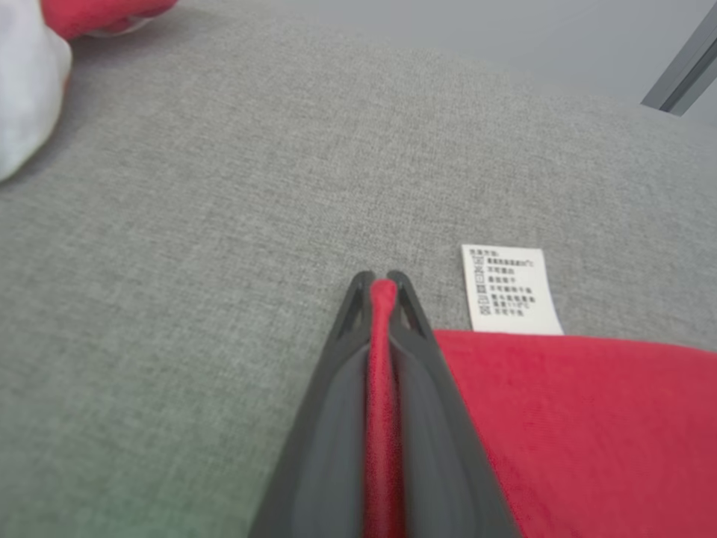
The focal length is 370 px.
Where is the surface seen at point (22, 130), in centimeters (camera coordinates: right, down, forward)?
(-10.2, -4.2, 11.4)

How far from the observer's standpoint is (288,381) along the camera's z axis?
0.293 feet

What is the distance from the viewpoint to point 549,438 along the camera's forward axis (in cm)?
8.1

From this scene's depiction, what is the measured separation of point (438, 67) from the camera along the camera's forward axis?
7.38 inches

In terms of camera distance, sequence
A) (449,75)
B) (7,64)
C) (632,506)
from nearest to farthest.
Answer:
(632,506), (7,64), (449,75)

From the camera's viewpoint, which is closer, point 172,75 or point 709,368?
point 709,368

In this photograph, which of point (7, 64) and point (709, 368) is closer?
point (709, 368)

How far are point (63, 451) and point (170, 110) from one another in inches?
4.65

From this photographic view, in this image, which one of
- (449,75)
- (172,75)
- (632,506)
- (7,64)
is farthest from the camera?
(449,75)

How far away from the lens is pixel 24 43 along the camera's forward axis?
0.119 meters

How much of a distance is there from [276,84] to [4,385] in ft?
0.455

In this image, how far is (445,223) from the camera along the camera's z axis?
121 mm

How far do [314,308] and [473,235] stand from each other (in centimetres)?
5.7

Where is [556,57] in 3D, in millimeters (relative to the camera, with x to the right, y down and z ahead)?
(251, -269, 432)

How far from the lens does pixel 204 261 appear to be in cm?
10.6

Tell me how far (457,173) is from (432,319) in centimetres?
6.4

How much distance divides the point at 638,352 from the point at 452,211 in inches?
2.71

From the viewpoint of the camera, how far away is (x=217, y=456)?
0.080 metres

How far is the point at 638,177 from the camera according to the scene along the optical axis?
14.6 centimetres

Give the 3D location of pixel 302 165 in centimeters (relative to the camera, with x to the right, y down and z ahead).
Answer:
(-2.0, -3.7, 13.1)

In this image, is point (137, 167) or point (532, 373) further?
point (137, 167)

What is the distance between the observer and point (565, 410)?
0.085m

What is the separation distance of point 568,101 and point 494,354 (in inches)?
6.38
